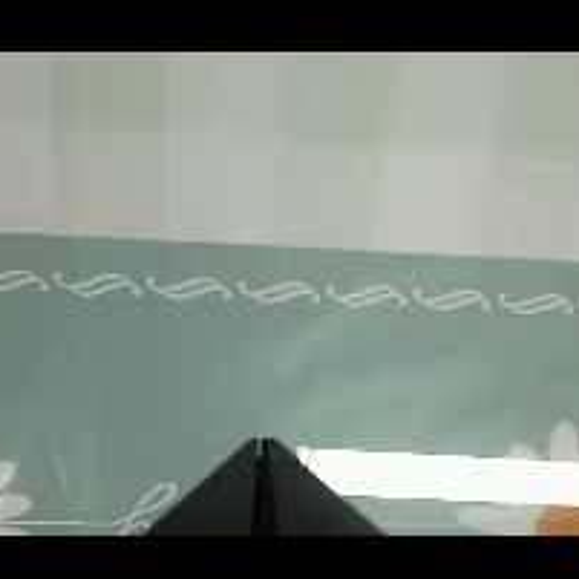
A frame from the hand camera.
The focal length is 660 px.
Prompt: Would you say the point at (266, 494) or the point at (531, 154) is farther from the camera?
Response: the point at (531, 154)

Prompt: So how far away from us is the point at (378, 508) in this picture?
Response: 12.9 inches

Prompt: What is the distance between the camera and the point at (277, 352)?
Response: 11.3 inches

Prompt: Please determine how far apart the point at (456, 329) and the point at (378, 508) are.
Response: 4.0 inches

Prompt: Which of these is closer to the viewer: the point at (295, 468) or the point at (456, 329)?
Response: the point at (295, 468)

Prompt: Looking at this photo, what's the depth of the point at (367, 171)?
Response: 10.3 inches

